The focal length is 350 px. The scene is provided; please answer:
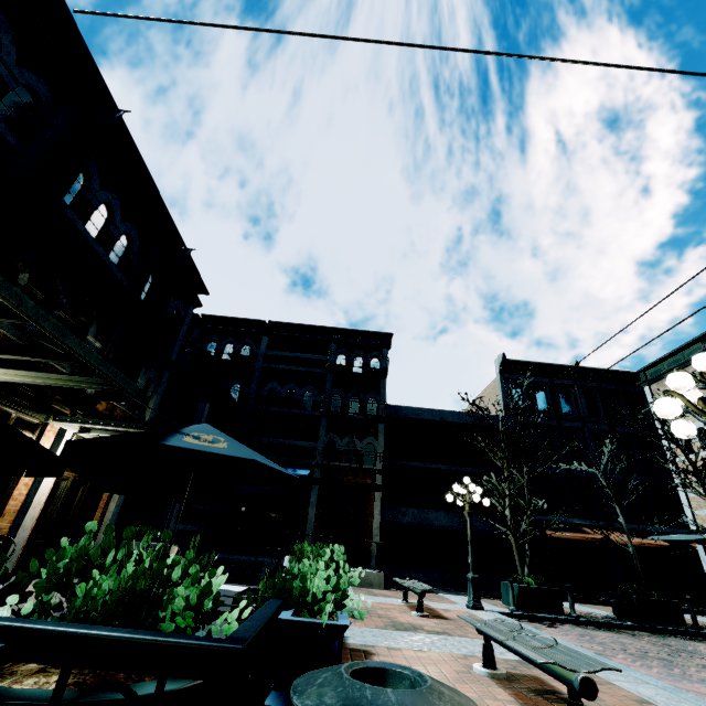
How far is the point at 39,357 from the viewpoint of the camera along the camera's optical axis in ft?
15.0

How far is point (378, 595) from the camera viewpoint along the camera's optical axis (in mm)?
11516

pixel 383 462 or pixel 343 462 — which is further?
pixel 343 462

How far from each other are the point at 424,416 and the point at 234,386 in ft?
36.1

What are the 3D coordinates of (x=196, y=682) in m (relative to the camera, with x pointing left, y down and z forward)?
(0.51, 1.07, 1.15)

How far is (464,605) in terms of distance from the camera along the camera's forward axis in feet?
36.1

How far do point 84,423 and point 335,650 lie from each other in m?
8.16

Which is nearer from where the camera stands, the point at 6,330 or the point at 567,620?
the point at 6,330

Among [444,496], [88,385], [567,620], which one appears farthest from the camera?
[444,496]

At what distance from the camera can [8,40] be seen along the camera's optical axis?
608cm

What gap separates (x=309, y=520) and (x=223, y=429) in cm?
568

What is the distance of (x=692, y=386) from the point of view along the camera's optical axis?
13.1ft

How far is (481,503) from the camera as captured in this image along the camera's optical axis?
19250 mm

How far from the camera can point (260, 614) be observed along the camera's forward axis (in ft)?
4.51

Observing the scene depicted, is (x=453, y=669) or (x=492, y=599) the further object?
(x=492, y=599)

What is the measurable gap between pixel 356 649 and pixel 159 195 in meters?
11.7

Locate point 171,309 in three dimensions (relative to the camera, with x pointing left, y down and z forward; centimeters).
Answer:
(633, -152, 1232)

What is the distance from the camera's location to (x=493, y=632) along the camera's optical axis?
407cm

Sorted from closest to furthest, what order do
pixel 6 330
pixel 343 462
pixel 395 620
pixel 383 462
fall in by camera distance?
pixel 6 330 → pixel 395 620 → pixel 383 462 → pixel 343 462

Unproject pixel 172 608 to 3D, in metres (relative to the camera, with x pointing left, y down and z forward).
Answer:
(0.65, 0.92, 1.27)

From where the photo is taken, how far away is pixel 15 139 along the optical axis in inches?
249

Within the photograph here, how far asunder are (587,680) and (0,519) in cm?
962

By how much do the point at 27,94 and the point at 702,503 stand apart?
27763mm
